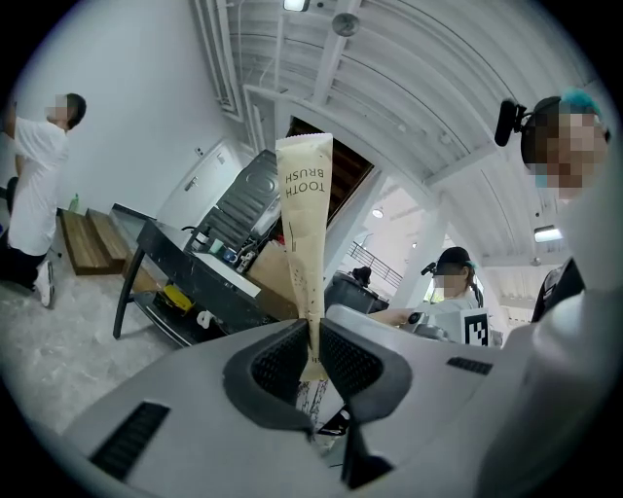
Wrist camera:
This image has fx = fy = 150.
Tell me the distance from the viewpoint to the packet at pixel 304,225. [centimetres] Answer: About 10.0 cm
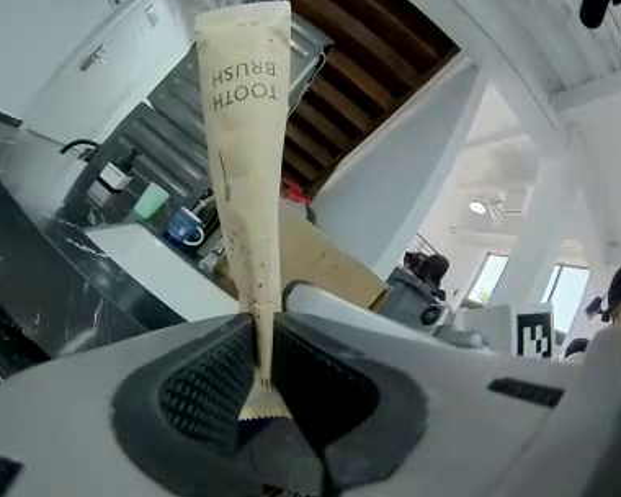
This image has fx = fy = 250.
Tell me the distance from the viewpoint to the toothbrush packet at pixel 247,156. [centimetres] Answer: About 9.2 cm
